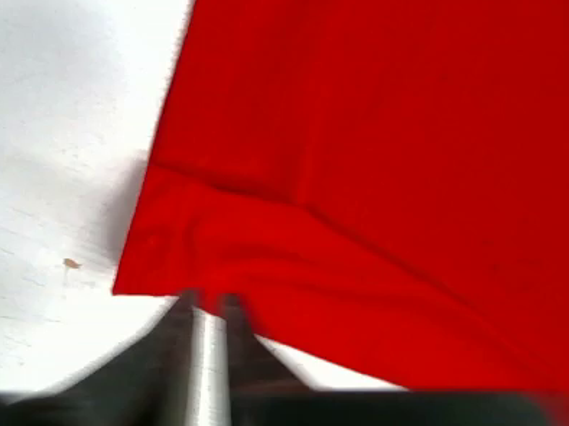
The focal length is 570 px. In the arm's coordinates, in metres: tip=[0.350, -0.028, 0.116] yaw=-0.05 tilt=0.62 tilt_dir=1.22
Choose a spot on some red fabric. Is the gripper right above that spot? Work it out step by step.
Red fabric: pixel (428, 148)
Where the gripper would land: (169, 209)
Error right in the picture: about 0.119 m
Error up in the picture: about 0.024 m
Picture right, in the arm's axes = (cos(yaw), sin(yaw)) = (cos(-0.05), sin(-0.05)) = (0.999, -0.050)
Picture up, in the arm's axes = (-sin(yaw), cos(yaw)) = (0.050, 0.999)
Move = error right * picture right + error up * picture up = 0.119 * (0.999, -0.050) + 0.024 * (0.050, 0.999) = (0.120, 0.018) m
Goal = tip + move = (0.350, -0.028) + (0.120, 0.018) = (0.470, -0.010) m
Distance to move = sqrt(0.120^2 + 0.018^2) = 0.121 m
Lined up (within 0.02 m)? 0.121 >= 0.02, so no
